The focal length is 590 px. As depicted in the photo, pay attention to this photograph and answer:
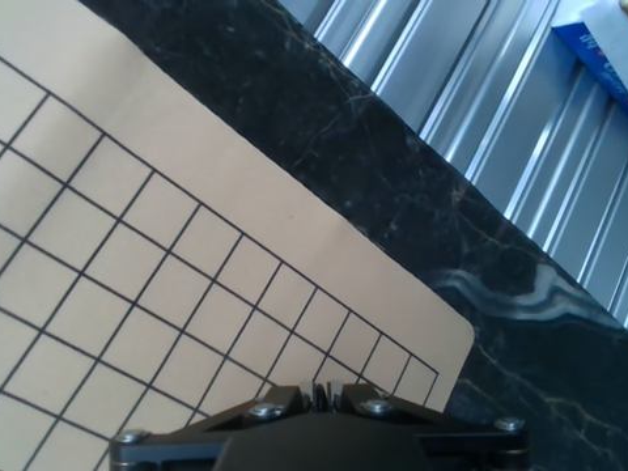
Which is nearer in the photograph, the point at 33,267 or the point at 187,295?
the point at 33,267

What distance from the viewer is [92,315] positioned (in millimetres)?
223

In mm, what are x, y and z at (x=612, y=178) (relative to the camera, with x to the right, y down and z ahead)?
(202, -38, 394)

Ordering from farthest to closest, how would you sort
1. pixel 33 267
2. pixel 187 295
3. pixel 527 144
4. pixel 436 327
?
pixel 527 144
pixel 436 327
pixel 187 295
pixel 33 267

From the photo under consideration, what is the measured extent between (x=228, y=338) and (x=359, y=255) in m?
0.076

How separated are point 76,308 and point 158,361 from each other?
0.038m

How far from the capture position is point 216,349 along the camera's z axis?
0.249 metres

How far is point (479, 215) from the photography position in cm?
32.9

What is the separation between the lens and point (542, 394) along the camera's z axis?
360 millimetres

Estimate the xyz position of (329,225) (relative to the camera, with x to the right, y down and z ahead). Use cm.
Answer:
(0.7, -0.5, 27.6)

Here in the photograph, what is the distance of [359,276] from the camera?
0.286 meters

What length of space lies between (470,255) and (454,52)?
11.1cm

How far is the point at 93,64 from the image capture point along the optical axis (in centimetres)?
22.1

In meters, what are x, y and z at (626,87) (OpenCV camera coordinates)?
(0.198, -0.094, 0.371)

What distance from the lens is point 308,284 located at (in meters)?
0.271

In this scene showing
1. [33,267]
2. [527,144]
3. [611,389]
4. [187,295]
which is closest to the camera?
[33,267]

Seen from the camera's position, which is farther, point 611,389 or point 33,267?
point 611,389

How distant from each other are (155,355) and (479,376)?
18.5 centimetres

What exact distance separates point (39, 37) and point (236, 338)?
0.137 metres

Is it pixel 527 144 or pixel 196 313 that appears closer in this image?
pixel 196 313

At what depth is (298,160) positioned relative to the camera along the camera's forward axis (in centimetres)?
26.7

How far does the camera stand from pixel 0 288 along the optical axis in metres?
0.207

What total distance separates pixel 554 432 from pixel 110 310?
28.1cm
